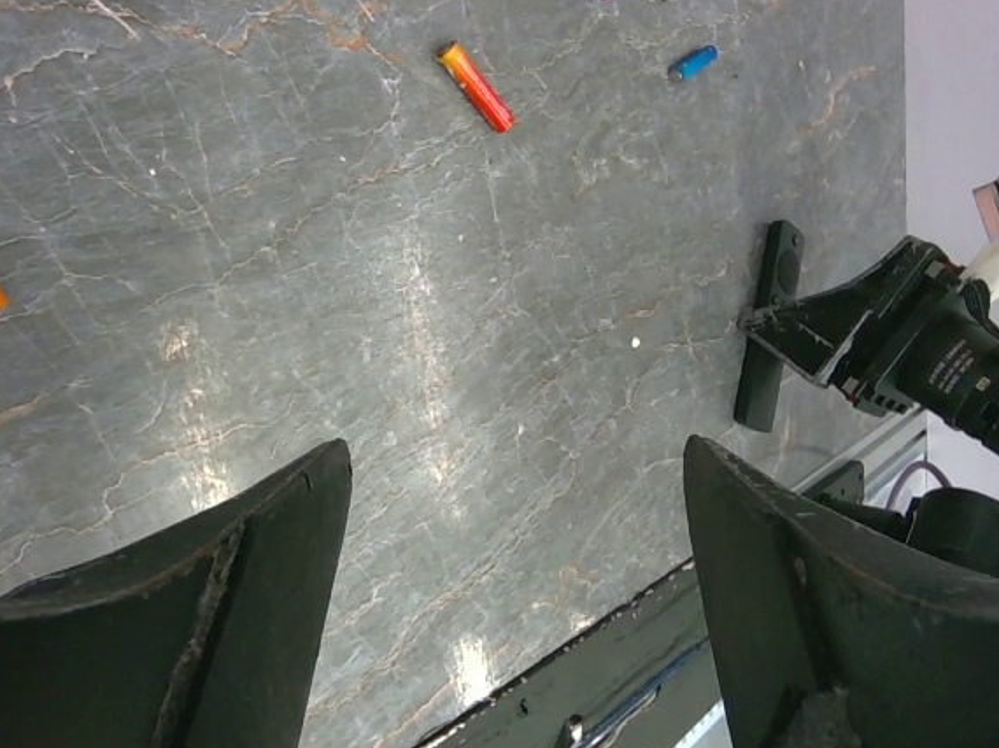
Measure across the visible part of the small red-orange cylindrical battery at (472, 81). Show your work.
Physical size ~ 4.3 cm
Edge pixels: (445, 47), (509, 128)
Size in pixels = sqrt((509 - 445)**2 + (128 - 47)**2) = 103 px
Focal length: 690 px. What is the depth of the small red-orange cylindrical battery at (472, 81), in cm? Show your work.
Depth = focal length * physical size / size in pixels = 690 * 4.3 / 103 = 28.8 cm
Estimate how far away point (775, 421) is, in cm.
52.1
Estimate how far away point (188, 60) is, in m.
0.222
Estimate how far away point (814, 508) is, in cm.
10.1
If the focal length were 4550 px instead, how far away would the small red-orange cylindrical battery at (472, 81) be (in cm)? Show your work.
Depth = focal length * physical size / size in pixels = 4550 * 4.3 / 103 = 190.0 cm
